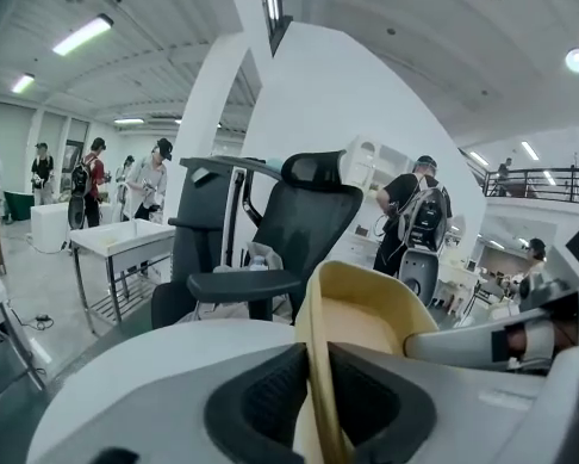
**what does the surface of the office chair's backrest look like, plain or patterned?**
It's a plain dark mesh with no visible print.

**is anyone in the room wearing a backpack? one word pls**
Yes

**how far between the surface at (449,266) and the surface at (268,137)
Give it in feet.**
I'd say 10.0 ft.

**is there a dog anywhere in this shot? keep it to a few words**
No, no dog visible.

